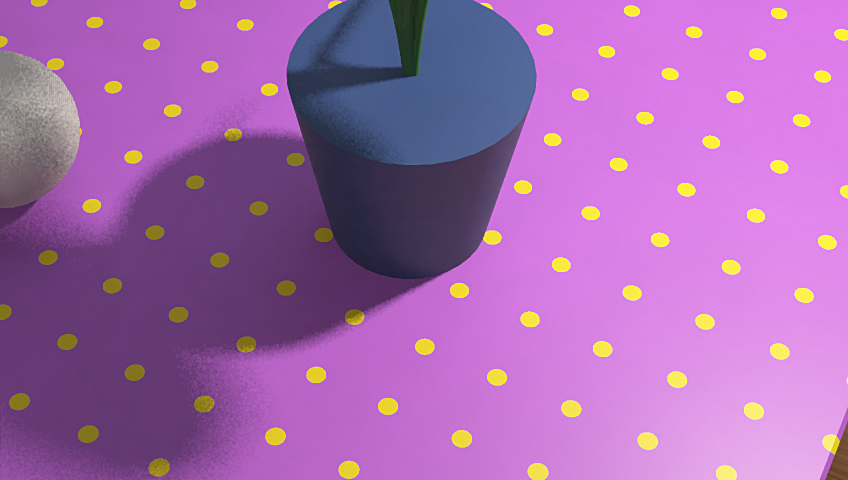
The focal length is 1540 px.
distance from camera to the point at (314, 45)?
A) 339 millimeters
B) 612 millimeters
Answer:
B
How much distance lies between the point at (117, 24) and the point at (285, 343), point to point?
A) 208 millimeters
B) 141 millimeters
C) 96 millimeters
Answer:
A
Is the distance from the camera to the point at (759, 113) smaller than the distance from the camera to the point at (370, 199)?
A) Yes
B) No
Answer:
B
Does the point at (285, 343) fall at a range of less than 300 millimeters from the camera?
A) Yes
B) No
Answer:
B
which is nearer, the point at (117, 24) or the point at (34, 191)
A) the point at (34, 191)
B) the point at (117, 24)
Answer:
A
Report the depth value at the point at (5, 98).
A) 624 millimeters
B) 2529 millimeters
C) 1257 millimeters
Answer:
A
